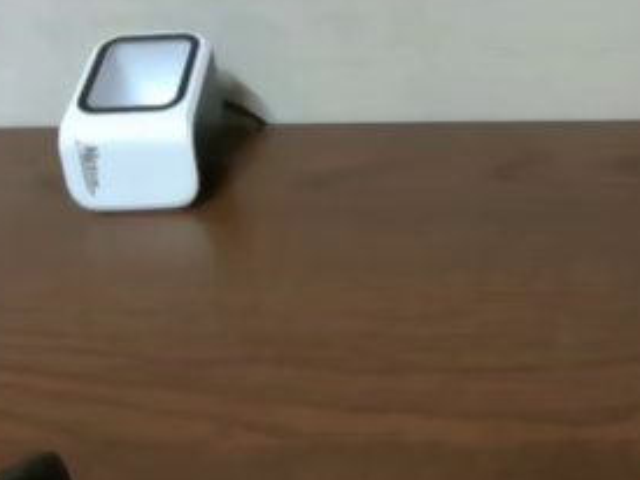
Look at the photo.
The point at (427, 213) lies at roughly 48.9 cm from the camera.
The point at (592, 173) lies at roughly 51.2 cm from the camera.
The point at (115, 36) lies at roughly 62.8 cm from the camera.
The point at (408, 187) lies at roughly 52.3 cm from the camera.
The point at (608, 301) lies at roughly 38.7 cm from the camera.
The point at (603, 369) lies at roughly 34.5 cm from the camera.
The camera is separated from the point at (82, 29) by 63.0 cm.
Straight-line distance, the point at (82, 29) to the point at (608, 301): 46.1 cm.
